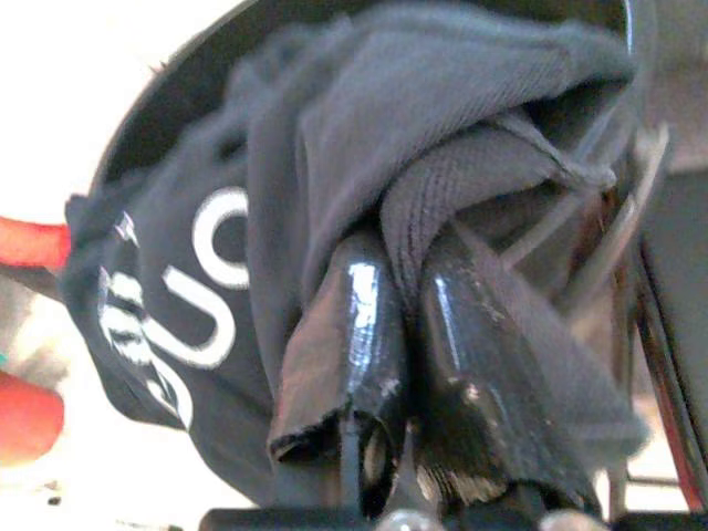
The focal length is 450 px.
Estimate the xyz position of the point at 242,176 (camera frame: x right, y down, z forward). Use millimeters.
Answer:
(-36, -28, 143)

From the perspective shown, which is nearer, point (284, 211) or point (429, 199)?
point (429, 199)

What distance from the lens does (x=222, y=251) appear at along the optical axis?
5.65 inches

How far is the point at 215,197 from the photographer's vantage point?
147 millimetres

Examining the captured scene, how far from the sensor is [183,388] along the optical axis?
15.7 cm

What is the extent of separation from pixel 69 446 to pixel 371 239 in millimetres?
1257

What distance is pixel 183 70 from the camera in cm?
26.9

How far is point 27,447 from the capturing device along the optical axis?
3.082 feet

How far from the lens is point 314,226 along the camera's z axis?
0.300 feet

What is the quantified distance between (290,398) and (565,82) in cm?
8.2

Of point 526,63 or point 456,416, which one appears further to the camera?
point 526,63

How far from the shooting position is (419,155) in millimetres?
79

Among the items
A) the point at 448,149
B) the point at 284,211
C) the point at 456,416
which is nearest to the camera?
the point at 456,416

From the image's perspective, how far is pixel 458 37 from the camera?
0.311ft

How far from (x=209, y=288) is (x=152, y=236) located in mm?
31

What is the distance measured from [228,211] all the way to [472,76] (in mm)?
89

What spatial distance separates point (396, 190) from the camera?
7.6 cm

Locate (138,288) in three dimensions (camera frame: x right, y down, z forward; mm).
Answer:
(-77, 9, 160)

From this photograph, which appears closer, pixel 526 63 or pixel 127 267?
pixel 526 63

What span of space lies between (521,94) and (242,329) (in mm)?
103

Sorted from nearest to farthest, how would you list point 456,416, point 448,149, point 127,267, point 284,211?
point 456,416
point 448,149
point 284,211
point 127,267

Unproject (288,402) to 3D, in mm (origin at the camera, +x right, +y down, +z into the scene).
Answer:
(-9, 19, 61)
